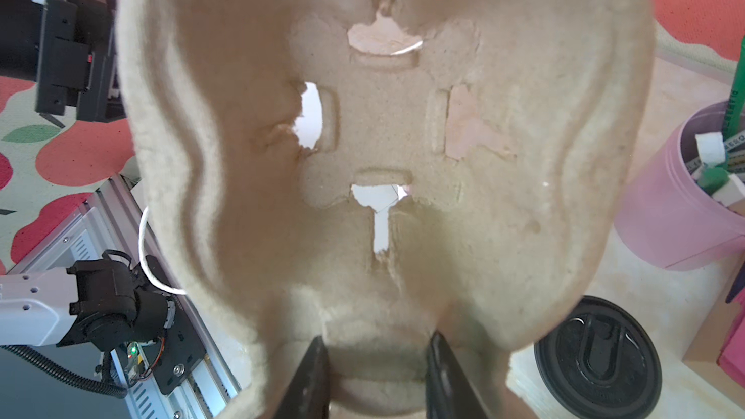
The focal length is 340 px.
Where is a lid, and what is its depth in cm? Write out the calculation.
Position in the image: (598, 363)
Edge pixels: (564, 406), (643, 329)
Size in pixels = √((643 − 564)² + (406 − 329)²) = 110 px
Real size ≈ 8.5 cm
Distance = focal length × real size ÷ size in pixels = 340 × 8.5 ÷ 110 = 26.3 cm
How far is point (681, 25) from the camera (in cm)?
47.8
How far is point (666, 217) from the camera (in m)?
0.318
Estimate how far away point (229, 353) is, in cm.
46.8
